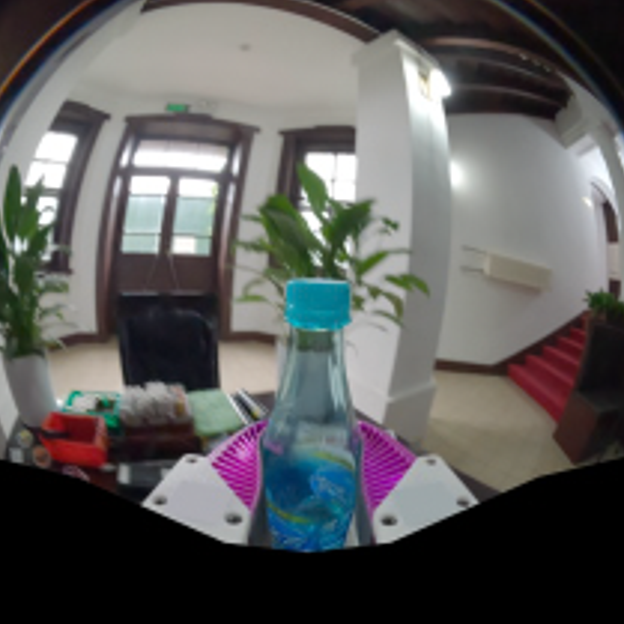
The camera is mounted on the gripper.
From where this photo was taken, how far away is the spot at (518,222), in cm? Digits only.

237.7

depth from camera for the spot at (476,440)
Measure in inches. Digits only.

56.3

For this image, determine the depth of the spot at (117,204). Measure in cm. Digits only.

248.8

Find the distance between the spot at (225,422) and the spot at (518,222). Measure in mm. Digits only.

3676

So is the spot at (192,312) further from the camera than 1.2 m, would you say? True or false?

false

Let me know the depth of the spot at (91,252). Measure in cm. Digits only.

230.1

